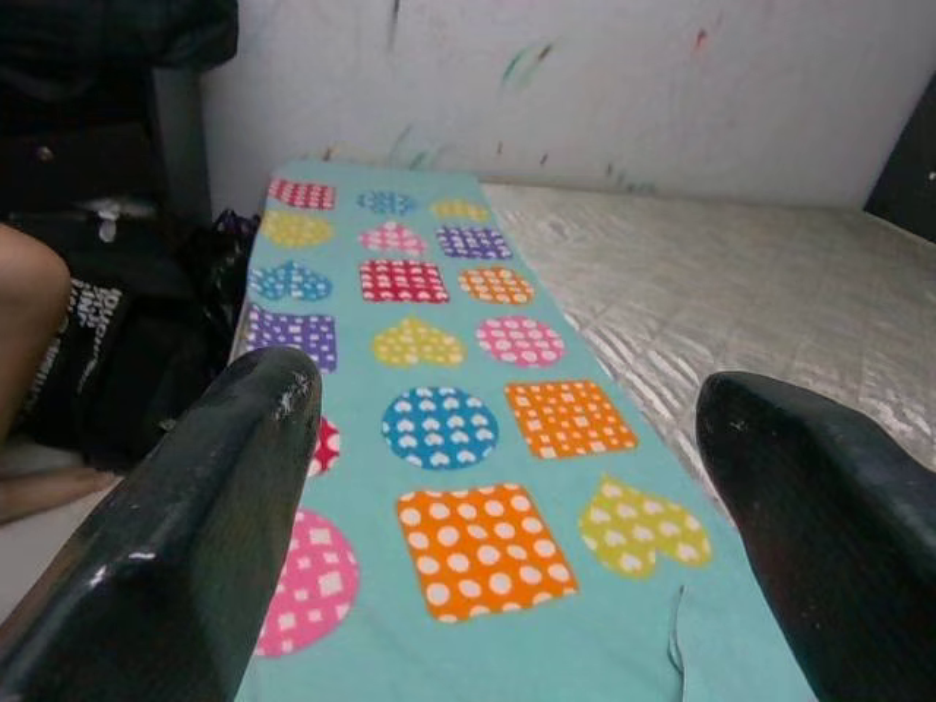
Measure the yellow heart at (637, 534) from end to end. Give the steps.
Real size ≈ 12.3 cm
Opposite edges: (582, 513), (708, 562)
Apparent size = sqrt((708 - 582)^2 + (562 - 513)^2) = 135 px
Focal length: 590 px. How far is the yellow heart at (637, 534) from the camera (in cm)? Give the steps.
Distance = focal length * real size / apparent size = 590 * 12.3 / 135 = 53.8 cm
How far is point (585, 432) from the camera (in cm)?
70.3
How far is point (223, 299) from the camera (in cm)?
102.4
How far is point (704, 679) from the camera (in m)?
0.450
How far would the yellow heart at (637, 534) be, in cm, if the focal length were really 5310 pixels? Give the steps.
Distance = focal length * real size / apparent size = 5310 * 12.3 / 135 = 483.8 cm
